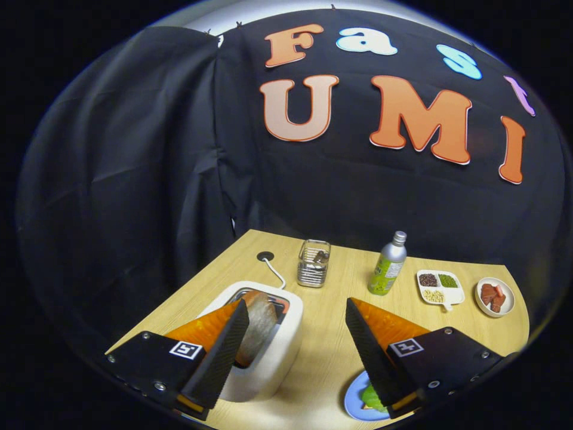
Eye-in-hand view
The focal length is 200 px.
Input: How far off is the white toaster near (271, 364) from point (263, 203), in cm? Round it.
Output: 84
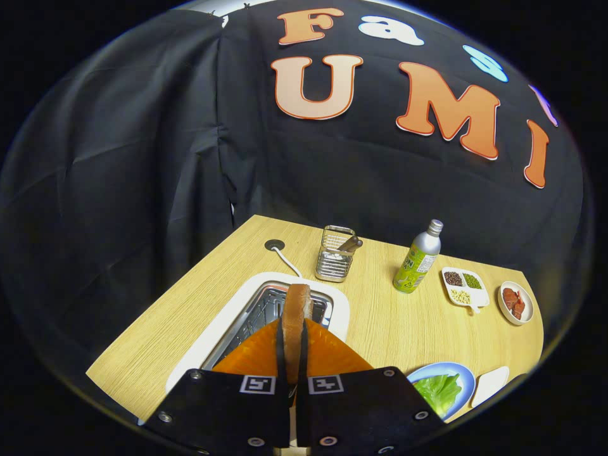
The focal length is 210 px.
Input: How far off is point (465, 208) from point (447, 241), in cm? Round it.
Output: 15
